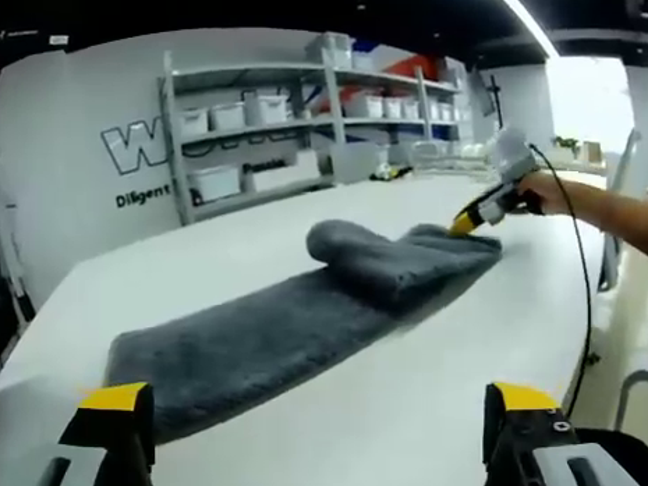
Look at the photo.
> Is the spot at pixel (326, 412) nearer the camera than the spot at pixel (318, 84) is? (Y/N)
Y
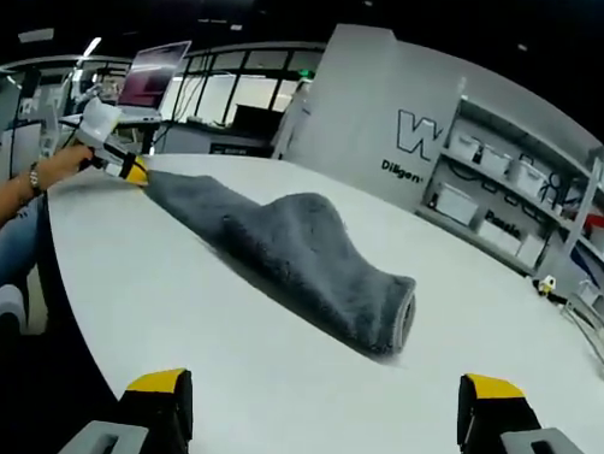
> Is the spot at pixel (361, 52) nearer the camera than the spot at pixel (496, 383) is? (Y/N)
N
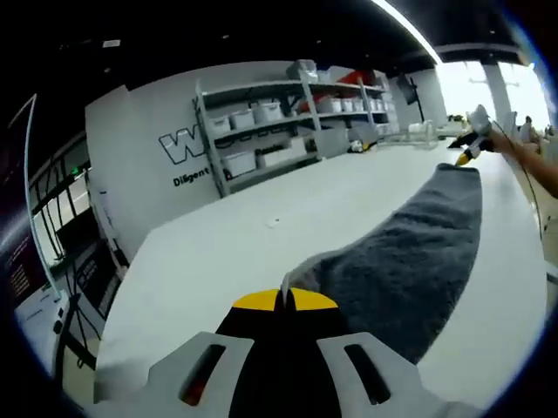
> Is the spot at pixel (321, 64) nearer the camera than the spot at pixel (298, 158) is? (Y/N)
N
